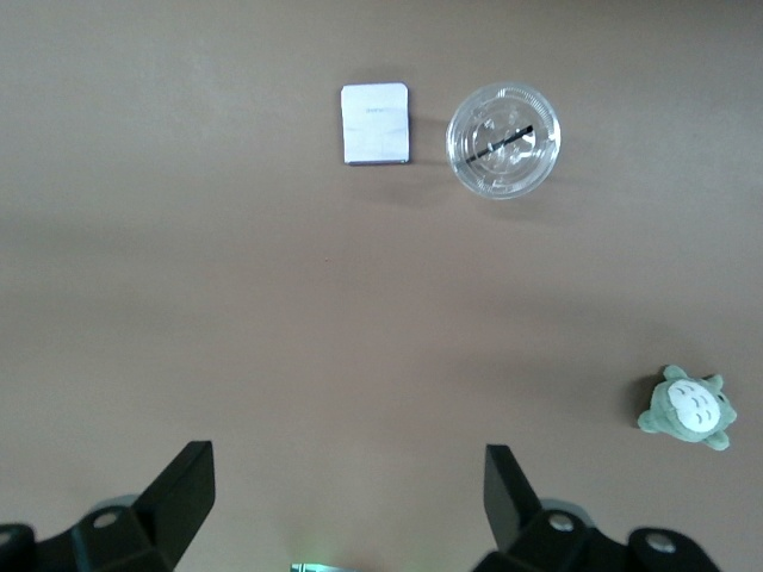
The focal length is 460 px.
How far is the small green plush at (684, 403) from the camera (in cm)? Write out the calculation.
Real size ≈ 10.0 cm
Edges: (653, 395), (736, 417)
Size in the image = √((736 - 653)² + (417 - 395)²) = 86 px
Distance from the camera = focal length · real size / size in the image = 460 · 10.0 / 86 = 53.5 cm
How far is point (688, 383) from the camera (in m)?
0.552
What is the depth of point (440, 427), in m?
0.615
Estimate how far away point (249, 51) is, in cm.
52.2
